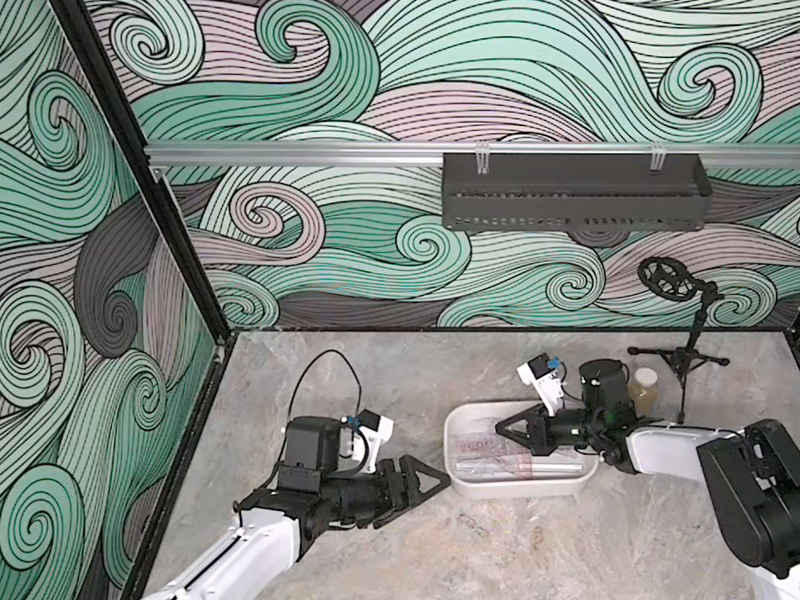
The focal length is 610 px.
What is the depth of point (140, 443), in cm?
99.7
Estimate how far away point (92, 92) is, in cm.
87.7
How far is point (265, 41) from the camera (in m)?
0.861
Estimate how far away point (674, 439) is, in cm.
70.6
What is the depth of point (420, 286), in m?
1.176
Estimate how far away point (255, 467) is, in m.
1.032
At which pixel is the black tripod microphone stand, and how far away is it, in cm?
(673, 280), 98.0 cm
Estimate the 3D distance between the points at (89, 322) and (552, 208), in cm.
69.0
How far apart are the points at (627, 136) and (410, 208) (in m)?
0.384
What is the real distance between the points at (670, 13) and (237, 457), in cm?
95.1
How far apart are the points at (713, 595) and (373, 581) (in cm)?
49.8
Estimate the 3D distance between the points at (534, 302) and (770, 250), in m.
0.450
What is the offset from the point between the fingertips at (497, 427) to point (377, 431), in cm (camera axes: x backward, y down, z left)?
17.1, -0.8, 16.4
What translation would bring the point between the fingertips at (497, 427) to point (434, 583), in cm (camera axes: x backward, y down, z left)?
8.6, 22.5, 9.5
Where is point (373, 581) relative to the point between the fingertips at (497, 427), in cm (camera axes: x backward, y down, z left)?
8.4, 22.3, 18.5
